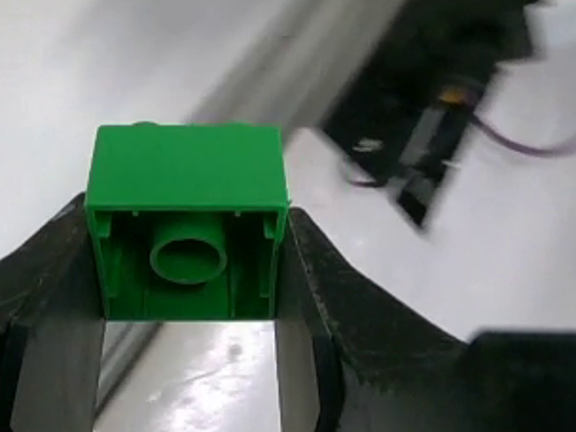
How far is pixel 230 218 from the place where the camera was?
13.9cm

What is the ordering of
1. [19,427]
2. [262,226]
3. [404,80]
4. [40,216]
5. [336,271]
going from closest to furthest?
[19,427] → [336,271] → [262,226] → [40,216] → [404,80]

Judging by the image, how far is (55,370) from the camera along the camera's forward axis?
0.313 feet

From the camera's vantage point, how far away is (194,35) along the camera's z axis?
511mm

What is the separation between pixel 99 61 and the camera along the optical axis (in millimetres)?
466

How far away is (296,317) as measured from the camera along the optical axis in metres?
0.102

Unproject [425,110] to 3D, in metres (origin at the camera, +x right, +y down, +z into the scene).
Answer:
(0.102, -0.080, 0.565)

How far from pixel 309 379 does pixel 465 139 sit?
1.696 ft

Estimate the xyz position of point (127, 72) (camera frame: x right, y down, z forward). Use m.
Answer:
(-0.105, -0.094, 0.476)

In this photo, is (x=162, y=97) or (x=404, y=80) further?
(x=404, y=80)

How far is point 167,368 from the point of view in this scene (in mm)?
438

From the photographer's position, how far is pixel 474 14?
0.485 meters

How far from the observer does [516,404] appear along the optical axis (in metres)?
0.037

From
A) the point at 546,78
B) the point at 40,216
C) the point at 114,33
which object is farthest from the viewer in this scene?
the point at 546,78

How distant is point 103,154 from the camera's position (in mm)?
131

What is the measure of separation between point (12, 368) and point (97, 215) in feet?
0.163

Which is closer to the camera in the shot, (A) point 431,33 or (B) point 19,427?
(B) point 19,427

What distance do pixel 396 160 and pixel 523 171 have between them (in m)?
0.154

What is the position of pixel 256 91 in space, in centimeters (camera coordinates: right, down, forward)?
(-2.3, -9.1, 53.6)

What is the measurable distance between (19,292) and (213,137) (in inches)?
2.09

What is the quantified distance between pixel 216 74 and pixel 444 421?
482 mm

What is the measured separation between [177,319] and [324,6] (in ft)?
1.610
